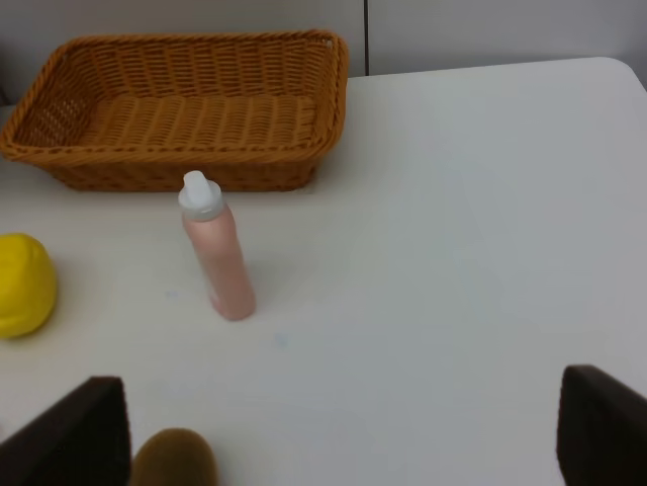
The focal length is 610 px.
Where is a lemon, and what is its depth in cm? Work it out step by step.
Pixel: (22, 284)
Edge pixels: (28, 236), (28, 334)
Span in the image = 334 - 236 = 98 px
True span: about 7.3 cm
Distance = focal length * true span / span in the image = 610 * 7.3 / 98 = 45.4 cm
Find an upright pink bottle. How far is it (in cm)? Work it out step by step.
Pixel: (217, 248)
Edge pixels: (195, 253), (237, 237)
Span in the image = sqrt((237 - 195)^2 + (253 - 237)^2) = 45 px
True span: about 2.9 cm
Distance = focal length * true span / span in the image = 610 * 2.9 / 45 = 39.3 cm
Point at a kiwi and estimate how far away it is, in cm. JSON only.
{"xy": [174, 458], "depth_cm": 35.1}
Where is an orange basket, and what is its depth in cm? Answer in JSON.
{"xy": [40, 152], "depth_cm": 52.7}
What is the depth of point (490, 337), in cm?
43.2
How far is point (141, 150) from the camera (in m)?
0.512
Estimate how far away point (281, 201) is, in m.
0.548
